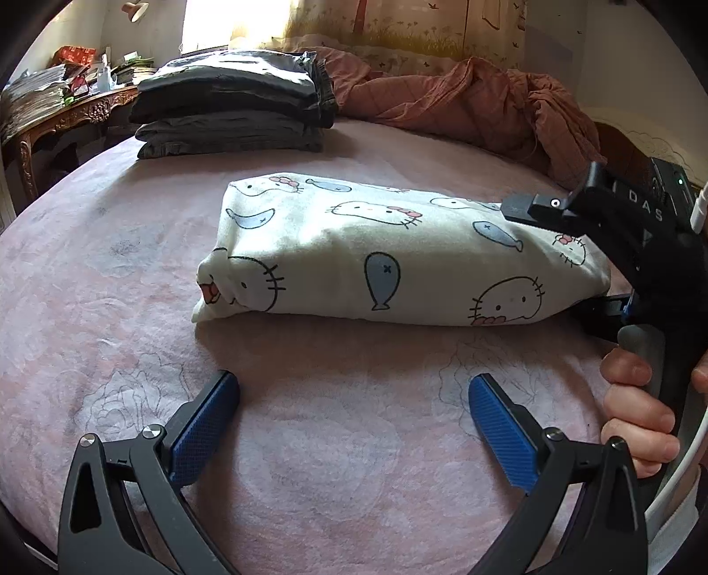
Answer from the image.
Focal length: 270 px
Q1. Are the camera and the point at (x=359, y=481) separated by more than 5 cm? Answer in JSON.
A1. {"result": true}

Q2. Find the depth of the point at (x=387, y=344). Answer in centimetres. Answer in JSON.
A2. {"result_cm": 13.0}

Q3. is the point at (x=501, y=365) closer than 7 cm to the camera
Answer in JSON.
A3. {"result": false}

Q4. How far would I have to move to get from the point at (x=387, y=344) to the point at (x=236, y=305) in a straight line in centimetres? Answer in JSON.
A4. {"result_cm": 7.4}

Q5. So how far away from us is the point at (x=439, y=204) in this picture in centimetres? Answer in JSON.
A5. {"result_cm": 16.1}

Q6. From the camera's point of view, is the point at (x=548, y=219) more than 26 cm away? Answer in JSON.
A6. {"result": false}

